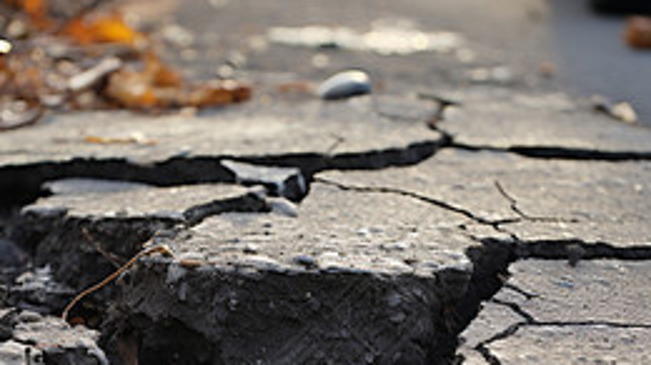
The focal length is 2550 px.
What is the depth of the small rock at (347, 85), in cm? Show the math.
Edge pixels: (316, 90), (371, 79)
Physical size ~ 3.8 cm
Size in pixels = sqrt((371 - 316)**2 + (90 - 79)**2) = 56 px
Depth = focal length * physical size / size in pixels = 2550 * 3.8 / 56 = 173.0 cm
